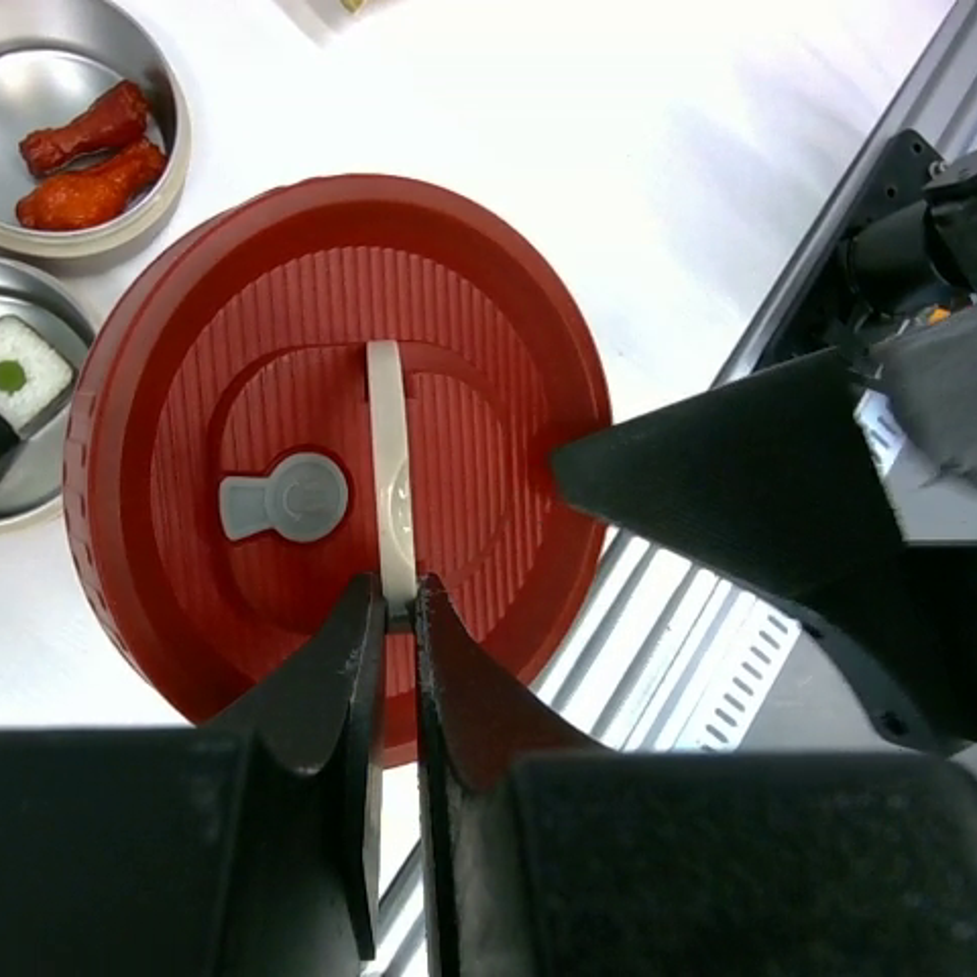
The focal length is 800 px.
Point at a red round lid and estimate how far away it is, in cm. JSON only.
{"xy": [224, 371], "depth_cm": 14.5}
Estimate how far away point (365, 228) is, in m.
0.149
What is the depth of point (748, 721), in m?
0.469
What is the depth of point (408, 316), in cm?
15.9
